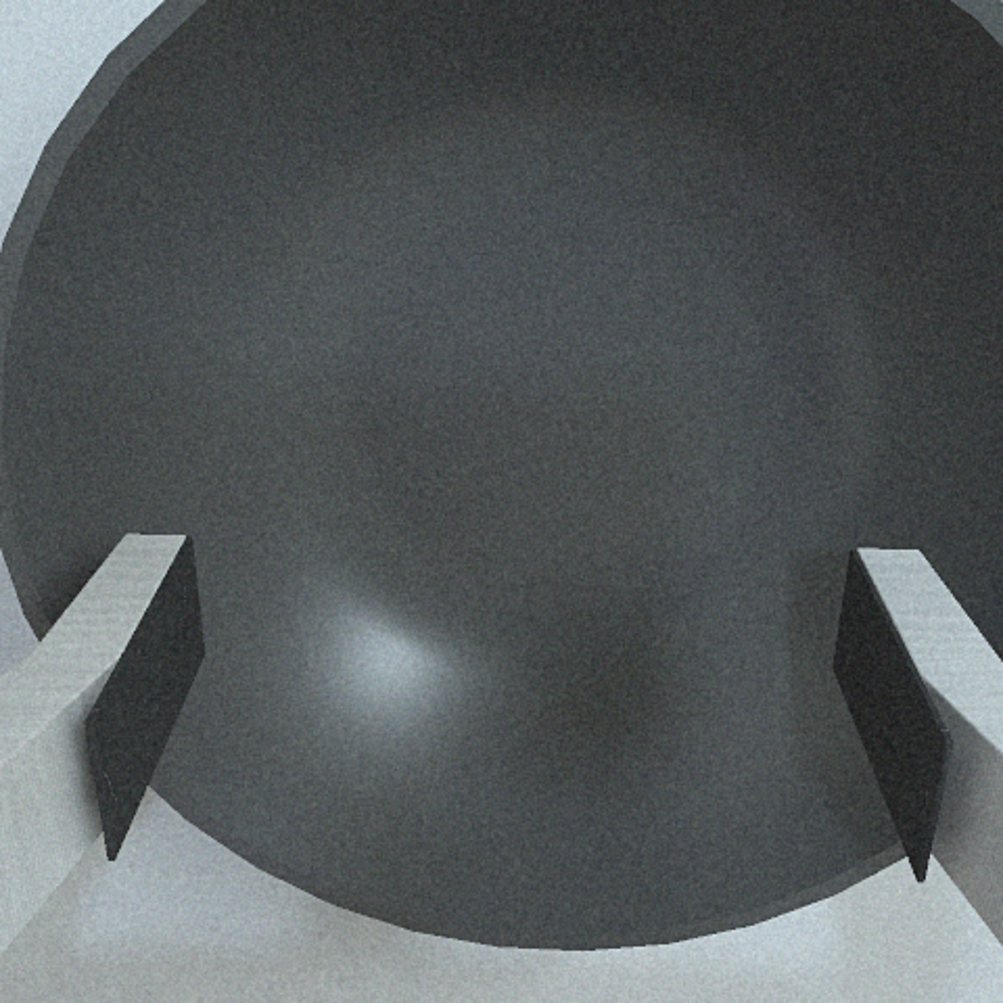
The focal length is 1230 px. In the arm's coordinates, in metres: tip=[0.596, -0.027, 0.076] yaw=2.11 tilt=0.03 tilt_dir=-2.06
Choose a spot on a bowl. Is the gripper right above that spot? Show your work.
Bowl: at (571, 423)
Where the gripper would land: (523, 490)
Gap right in the image ≈ 0.009 m
Gap up in the image ≈ 0.012 m
Image right, in the arm's axes = (cos(yaw), sin(yaw)) = (cos(2.11), sin(2.11)) = (-0.513, 0.858)
Image up, in the arm's axes = (-sin(yaw), cos(yaw)) = (-0.858, -0.513)
Move = gap right × image right + gap up × image up = 0.009 × (-0.513, 0.858) + 0.012 × (-0.858, -0.513) = (-0.015, 0.002) m
Target = tip + move = (0.596, -0.027) + (-0.015, 0.002) = (0.581, -0.025) m
Length of the move = √((-0.015)² + 0.002²) = 0.015 m
Lined up (within 0.02 m)? 0.015 < 0.02, so yes
